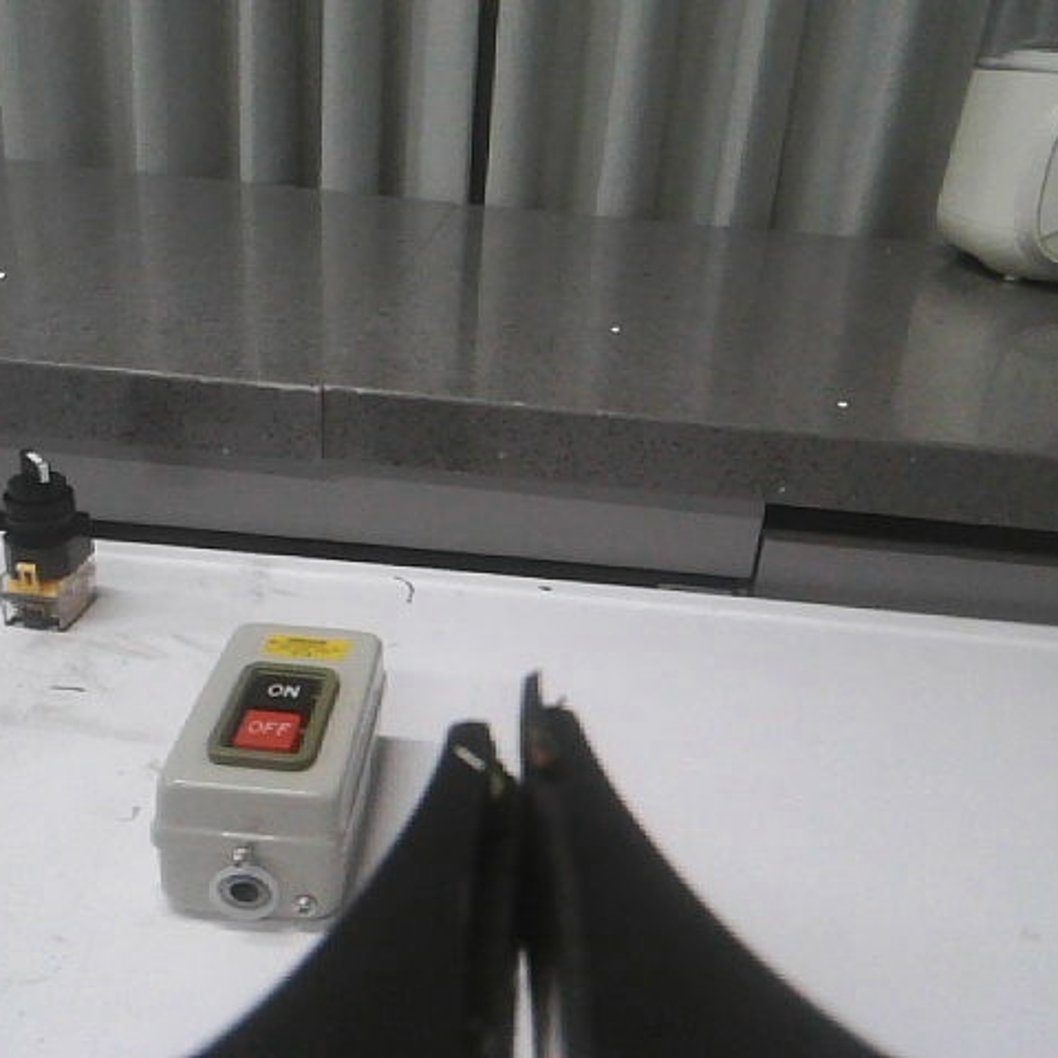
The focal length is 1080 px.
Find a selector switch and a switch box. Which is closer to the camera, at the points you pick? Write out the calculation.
Selector switch: pixel (47, 547), depth ~ 46.6 cm
Switch box: pixel (267, 772), depth ~ 32.5 cm
Compare the depths: 32.5 < 46.6
Answer: switch box
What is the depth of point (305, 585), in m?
0.534
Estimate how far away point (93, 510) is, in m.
0.568
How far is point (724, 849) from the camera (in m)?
0.384
